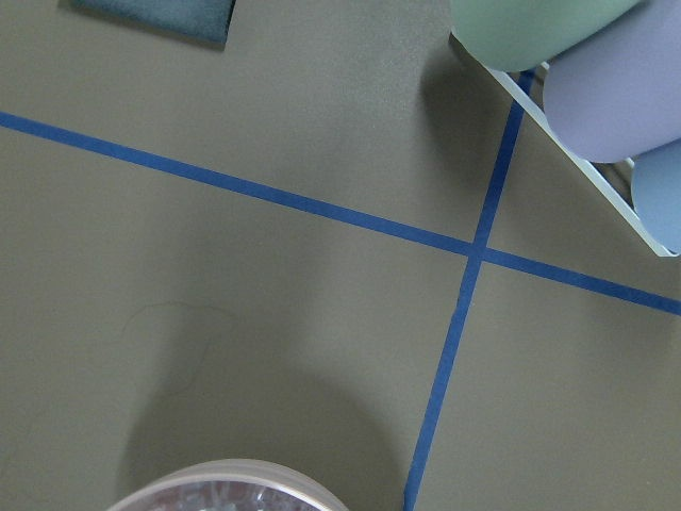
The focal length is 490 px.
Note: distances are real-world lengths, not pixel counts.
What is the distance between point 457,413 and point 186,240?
230 mm

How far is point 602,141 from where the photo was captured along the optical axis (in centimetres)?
27.2

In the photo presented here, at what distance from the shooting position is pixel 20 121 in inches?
13.93

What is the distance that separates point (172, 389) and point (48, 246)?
136mm

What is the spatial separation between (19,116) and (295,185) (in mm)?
205

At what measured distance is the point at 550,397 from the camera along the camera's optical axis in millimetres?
352

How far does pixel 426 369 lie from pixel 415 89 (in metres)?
0.202

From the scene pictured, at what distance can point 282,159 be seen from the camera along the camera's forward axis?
354mm

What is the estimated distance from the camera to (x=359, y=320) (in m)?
0.353

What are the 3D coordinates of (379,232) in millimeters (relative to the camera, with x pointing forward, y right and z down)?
(354, 27, -15)

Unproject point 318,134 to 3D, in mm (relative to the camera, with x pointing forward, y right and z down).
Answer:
(354, -17, -86)

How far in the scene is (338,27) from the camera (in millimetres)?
356

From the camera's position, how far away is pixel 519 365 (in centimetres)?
35.3

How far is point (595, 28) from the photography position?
0.782ft

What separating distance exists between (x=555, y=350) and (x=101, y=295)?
0.328 m

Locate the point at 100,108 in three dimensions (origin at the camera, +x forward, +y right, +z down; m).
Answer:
(0.354, -0.174, -0.105)

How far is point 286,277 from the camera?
1.159 ft

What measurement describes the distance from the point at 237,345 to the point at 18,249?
0.172m
